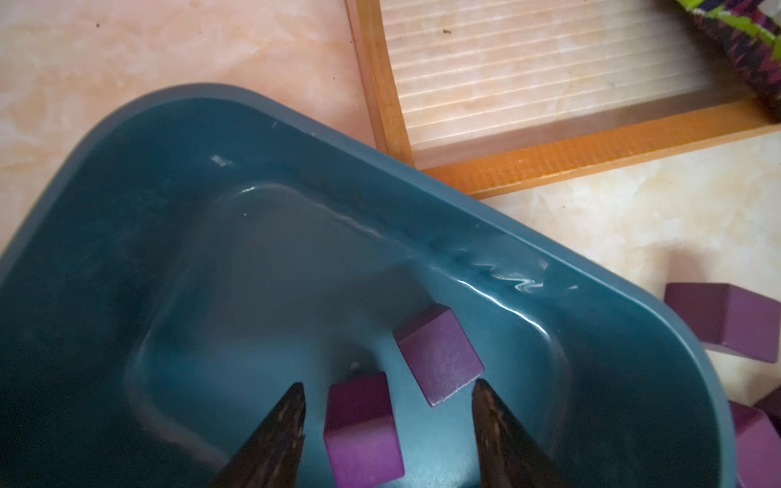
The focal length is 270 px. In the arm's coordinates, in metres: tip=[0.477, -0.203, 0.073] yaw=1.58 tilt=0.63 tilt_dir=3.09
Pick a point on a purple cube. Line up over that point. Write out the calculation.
Purple cube: pixel (443, 361)
Where the gripper would land: (381, 354)
Gap right in the image ≈ 0.027 m
Gap up in the image ≈ 0.004 m
Image right, in the arm's axes = (cos(yaw), sin(yaw)) = (cos(1.58), sin(1.58)) = (-0.009, 1.000)
Image up, in the arm's axes = (-sin(yaw), cos(yaw)) = (-1.000, -0.009)
Move = gap right × image right + gap up × image up = 0.027 × (-0.009, 1.000) + 0.004 × (-1.000, -0.009) = (-0.004, 0.027) m
Goal = tip + move = (0.477, -0.203) + (-0.004, 0.027) = (0.473, -0.176) m
Distance to move = √((-0.004)² + 0.027²) = 0.027 m
Lined up before the move (within 0.02 m)? 0.027 ≥ 0.02, so no
